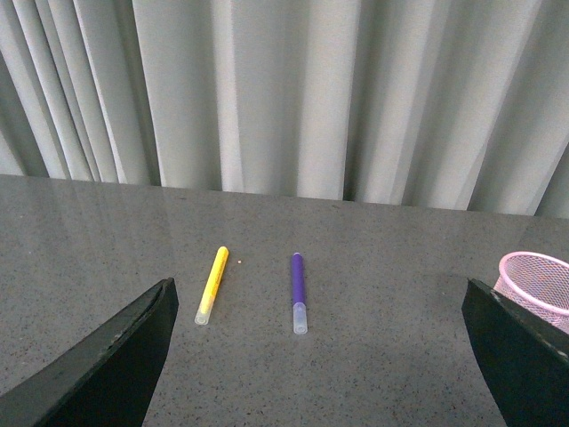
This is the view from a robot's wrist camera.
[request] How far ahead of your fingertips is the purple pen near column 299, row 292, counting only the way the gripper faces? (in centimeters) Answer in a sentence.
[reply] The remaining forward travel before the fingers are even with the purple pen near column 299, row 292 is 25.9 centimeters.
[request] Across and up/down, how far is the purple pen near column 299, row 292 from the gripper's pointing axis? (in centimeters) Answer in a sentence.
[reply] The in-plane displacement from the gripper axis to the purple pen near column 299, row 292 amounts to 1.0 centimeters right and 23.0 centimeters down.
